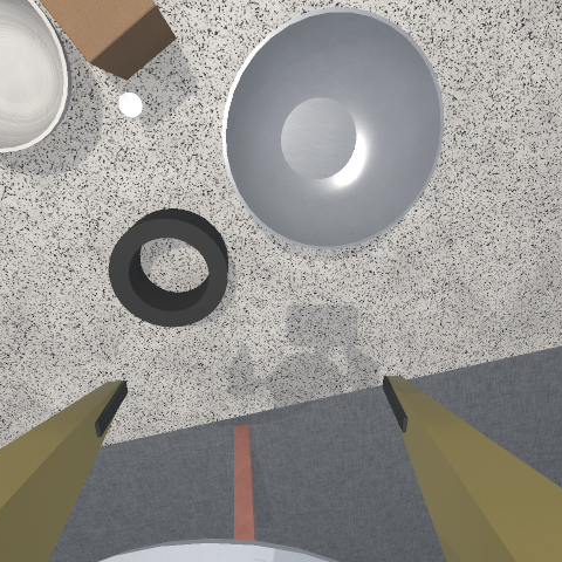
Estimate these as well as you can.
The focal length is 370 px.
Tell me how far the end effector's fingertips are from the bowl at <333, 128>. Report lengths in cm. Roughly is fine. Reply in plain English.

The gap from the gripper tips to the bowl at <333, 128> is around 30 cm.

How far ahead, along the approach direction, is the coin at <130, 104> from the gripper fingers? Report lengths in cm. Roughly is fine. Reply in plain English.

Only counting the approach direction, the coin at <130, 104> is forward of the fingertip plane by 25 cm.

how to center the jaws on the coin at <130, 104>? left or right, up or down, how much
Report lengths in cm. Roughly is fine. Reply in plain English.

The gripper is lined up with the coin at <130, 104> once it moves 13 cm left and 12 cm up.

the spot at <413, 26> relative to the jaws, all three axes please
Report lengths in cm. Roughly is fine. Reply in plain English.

Measured from the fingertips in the gripper frame, the spot at <413, 26> lies 14 cm right, 19 cm up and 28 cm forward.

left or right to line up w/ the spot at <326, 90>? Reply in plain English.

From the hand's current position, the spot at <326, 90> is to the right.

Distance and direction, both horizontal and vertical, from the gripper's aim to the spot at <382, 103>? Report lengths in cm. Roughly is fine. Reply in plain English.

Pointing the fingers straight at the spot at <382, 103> calls for a shift of 11 cm right and 13 cm up.

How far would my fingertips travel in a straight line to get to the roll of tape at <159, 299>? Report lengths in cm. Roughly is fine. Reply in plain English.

Distance from the fingertips to the roll of tape at <159, 299>: 27 cm.

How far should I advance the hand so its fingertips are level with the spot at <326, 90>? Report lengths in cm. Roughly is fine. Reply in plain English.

Only counting the approach direction, the spot at <326, 90> is forward of the fingertip plane by 27 cm.

